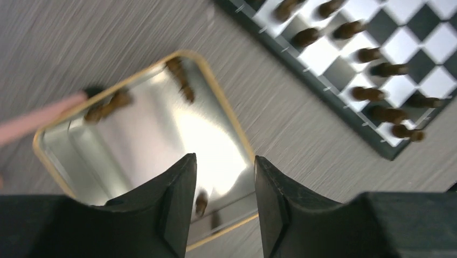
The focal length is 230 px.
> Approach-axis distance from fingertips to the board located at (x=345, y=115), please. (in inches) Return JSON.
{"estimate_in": 4.0}
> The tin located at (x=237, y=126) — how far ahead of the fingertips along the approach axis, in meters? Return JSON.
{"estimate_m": 0.099}
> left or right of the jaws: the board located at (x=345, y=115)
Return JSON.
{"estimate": "right"}
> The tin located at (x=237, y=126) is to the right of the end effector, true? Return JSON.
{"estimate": true}
